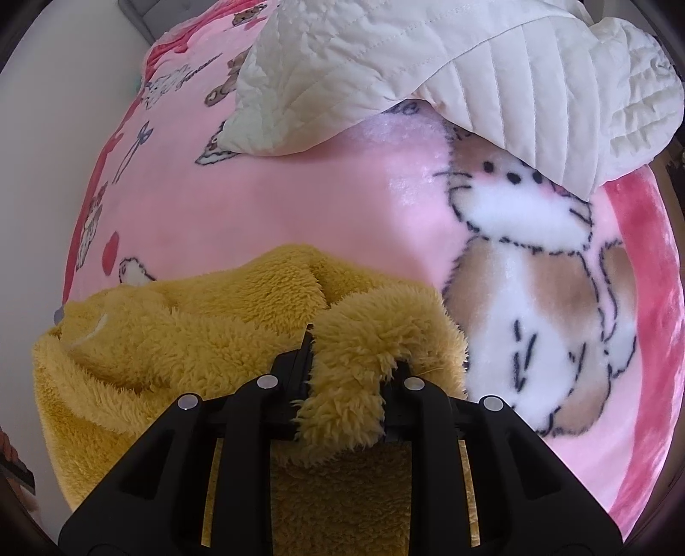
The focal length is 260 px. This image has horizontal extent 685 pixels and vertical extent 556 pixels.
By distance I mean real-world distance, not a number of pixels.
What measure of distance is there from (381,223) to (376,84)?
102 millimetres

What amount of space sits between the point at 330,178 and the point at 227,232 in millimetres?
119

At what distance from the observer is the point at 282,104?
19.0cm

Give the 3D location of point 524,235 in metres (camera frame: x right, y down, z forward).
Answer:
(0.133, -0.027, 0.157)

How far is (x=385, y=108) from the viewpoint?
0.536 ft

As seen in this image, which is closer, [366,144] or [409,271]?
[409,271]

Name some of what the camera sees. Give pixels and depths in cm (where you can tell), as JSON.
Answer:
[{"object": "white quilted coat", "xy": [428, 64], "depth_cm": 11.4}, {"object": "blanket", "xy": [299, 205], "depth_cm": 22.1}, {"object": "fleece", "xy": [171, 342]}]

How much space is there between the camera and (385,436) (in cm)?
6.8

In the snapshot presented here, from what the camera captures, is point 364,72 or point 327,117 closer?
point 364,72

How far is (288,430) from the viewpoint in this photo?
70mm

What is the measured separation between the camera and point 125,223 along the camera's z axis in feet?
1.12

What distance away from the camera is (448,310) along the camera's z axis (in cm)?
16.2

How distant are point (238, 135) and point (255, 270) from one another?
201 millimetres

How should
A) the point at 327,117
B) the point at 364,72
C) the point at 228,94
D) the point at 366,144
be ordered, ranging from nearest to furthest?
the point at 364,72 < the point at 327,117 < the point at 366,144 < the point at 228,94

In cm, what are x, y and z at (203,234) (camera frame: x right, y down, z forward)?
(-15.3, -4.2, 26.4)

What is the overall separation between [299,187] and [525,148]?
0.615 feet

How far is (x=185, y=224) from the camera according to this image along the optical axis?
28.1 cm

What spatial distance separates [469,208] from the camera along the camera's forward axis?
174mm
